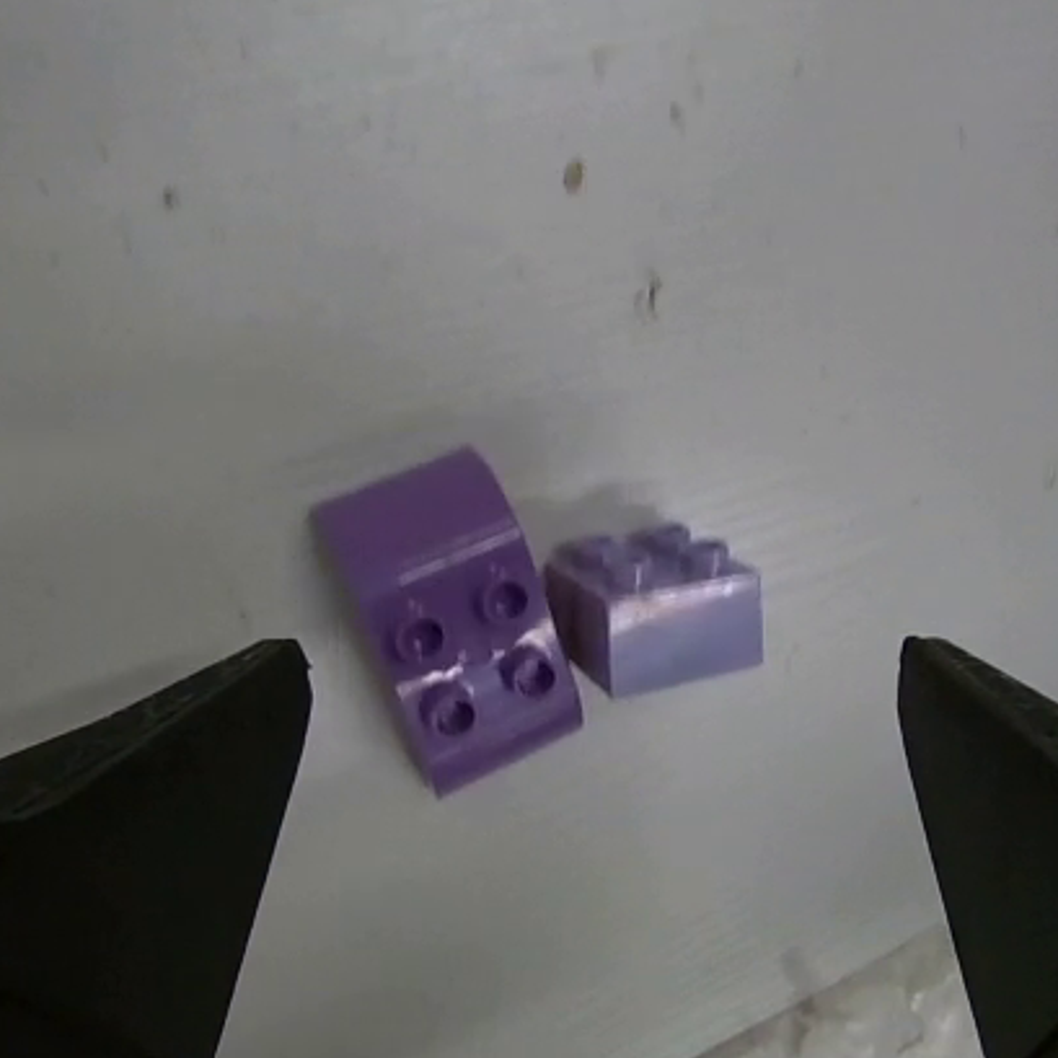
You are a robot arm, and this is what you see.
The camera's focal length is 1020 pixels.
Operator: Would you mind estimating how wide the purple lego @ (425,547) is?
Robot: 31 mm
